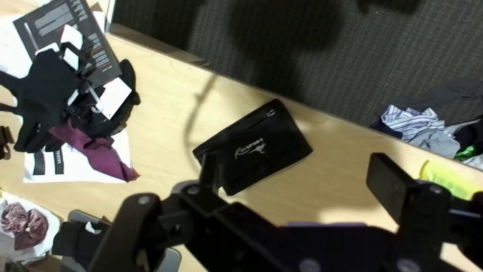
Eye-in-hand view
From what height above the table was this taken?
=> 16.7in
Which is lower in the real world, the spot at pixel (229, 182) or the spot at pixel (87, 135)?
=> The spot at pixel (229, 182)
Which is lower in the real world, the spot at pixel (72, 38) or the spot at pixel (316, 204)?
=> The spot at pixel (316, 204)
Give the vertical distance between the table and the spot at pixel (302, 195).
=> 0.0in
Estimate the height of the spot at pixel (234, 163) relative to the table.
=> 0.7in
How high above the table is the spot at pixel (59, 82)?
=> 2.2in
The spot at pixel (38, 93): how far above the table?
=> 2.2in
